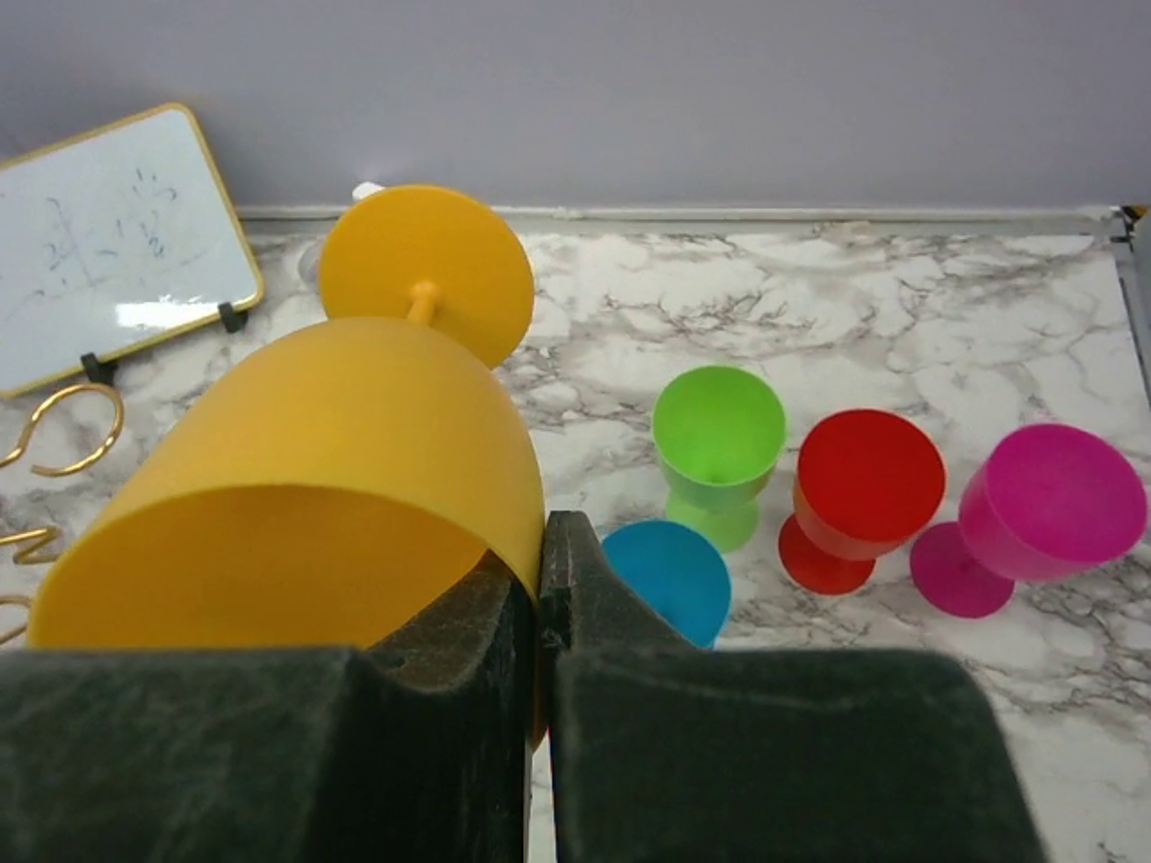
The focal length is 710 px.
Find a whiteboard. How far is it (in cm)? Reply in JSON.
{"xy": [126, 250], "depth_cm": 70.3}
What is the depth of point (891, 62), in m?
0.56
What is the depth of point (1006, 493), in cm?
41.1
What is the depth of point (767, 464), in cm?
44.9
